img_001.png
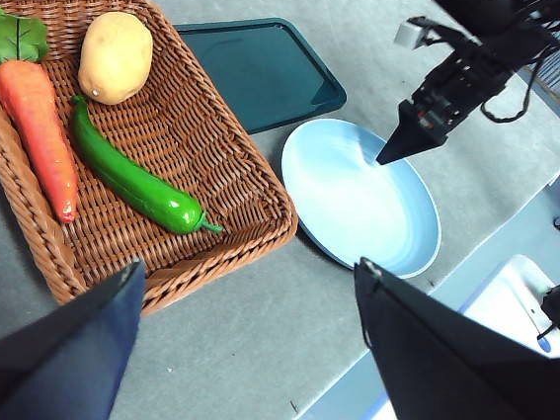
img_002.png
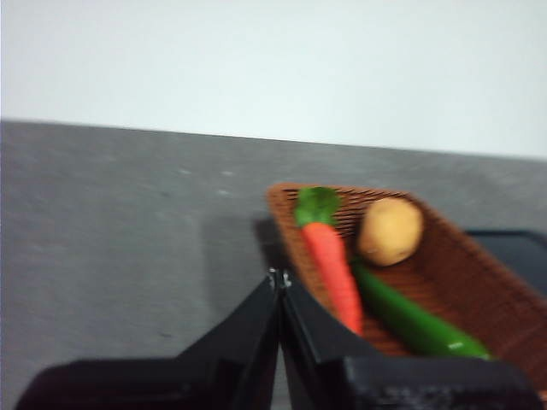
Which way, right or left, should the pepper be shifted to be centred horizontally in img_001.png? right
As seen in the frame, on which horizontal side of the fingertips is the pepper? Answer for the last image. right
